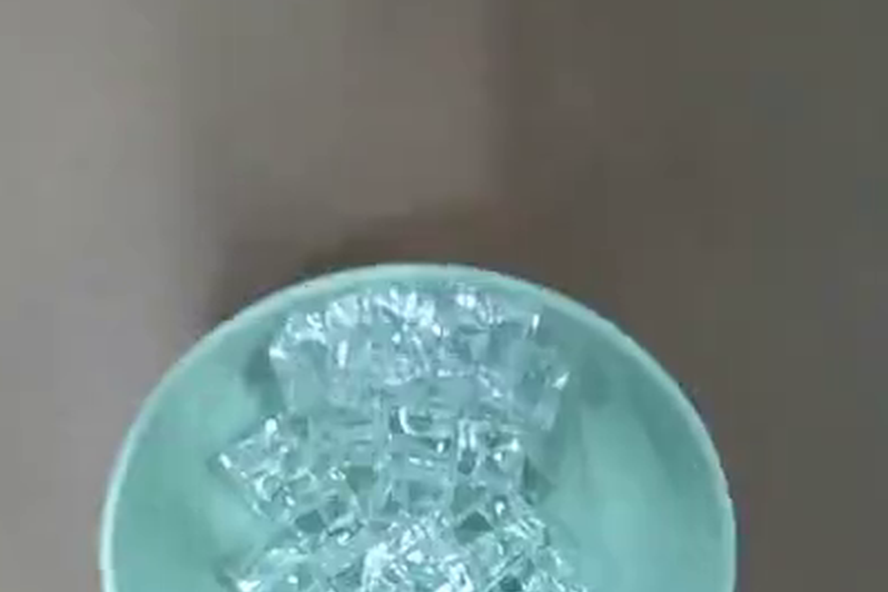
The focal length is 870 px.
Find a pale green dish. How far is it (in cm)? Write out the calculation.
Location: (679, 573)
Edge pixels: (101, 551), (735, 551)
Size in pixels = 735 - 101 = 634 px
Real size ~ 13.3 cm
Depth = focal length * real size / size in pixels = 870 * 13.3 / 634 = 18.3 cm
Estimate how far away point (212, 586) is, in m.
0.219
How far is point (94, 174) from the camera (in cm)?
21.3
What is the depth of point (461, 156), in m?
0.212
